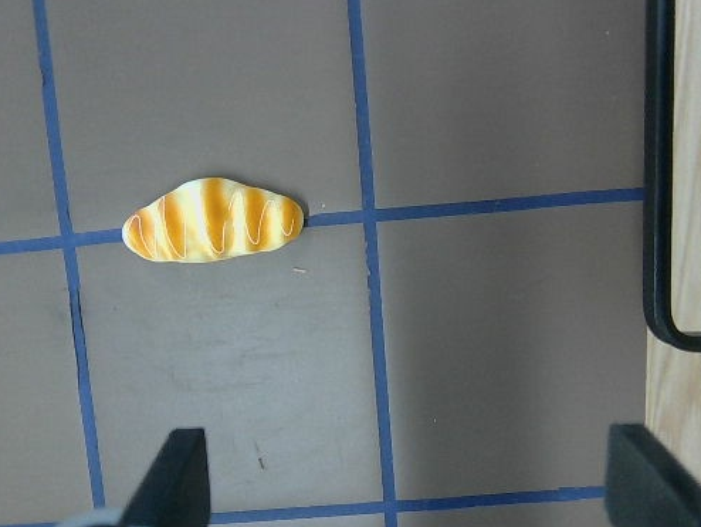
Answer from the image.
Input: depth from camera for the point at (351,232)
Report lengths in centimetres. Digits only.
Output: 52.0
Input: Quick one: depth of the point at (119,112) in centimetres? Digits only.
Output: 51.9
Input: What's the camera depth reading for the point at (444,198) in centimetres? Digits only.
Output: 51.4
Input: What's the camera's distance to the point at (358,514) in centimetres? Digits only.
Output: 54.2
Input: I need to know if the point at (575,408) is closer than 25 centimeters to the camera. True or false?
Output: False.
